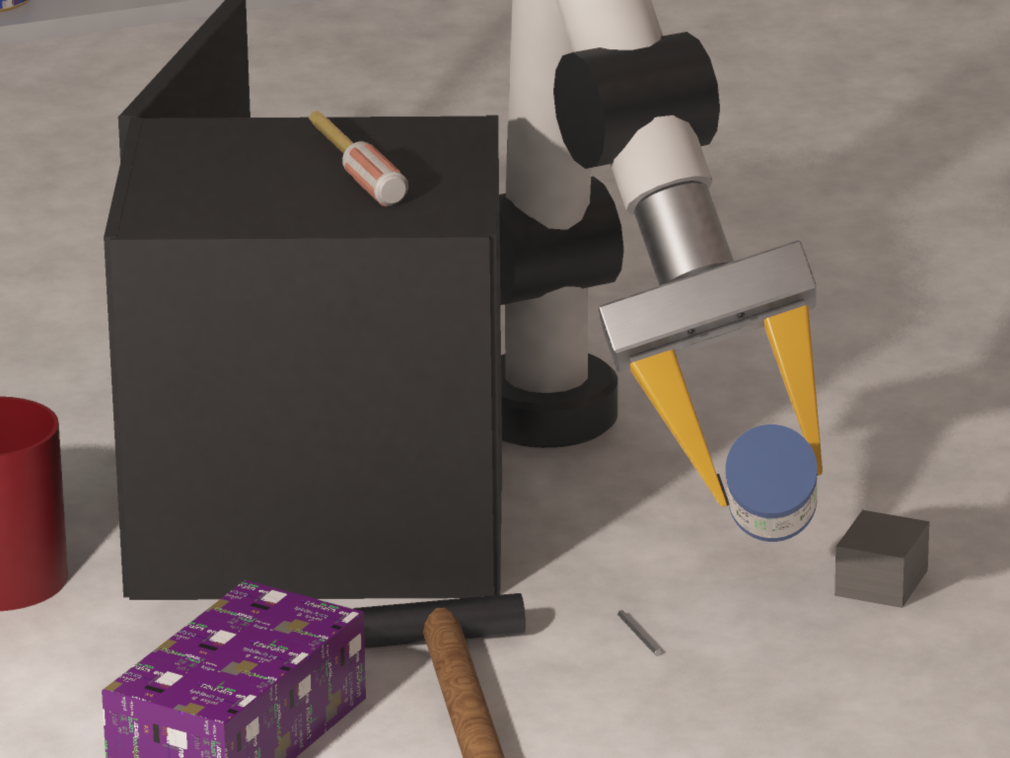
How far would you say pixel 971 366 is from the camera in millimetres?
3166

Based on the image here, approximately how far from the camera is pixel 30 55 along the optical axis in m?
3.759

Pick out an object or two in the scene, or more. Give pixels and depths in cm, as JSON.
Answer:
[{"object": "screwdriver", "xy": [365, 164], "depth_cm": 279.1}]

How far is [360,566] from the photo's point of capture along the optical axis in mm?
2839

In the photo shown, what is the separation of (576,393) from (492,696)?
0.378m

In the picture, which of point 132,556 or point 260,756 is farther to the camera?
point 132,556

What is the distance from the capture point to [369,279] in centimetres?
275.0

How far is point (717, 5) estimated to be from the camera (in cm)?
385.5

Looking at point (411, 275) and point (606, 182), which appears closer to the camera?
point (411, 275)

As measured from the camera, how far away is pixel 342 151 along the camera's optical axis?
2.839 m

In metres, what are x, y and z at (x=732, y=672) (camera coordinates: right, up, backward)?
(0.146, -0.188, -2.755)

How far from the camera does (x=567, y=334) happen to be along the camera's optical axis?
303.6 centimetres

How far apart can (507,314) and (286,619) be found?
0.428m

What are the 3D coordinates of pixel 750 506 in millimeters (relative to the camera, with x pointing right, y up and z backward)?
(155, -81, -2712)

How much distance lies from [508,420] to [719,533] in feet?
0.657

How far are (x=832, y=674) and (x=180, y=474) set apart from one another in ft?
1.461

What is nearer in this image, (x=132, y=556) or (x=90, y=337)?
(x=132, y=556)

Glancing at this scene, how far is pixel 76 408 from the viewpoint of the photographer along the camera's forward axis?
311.7cm
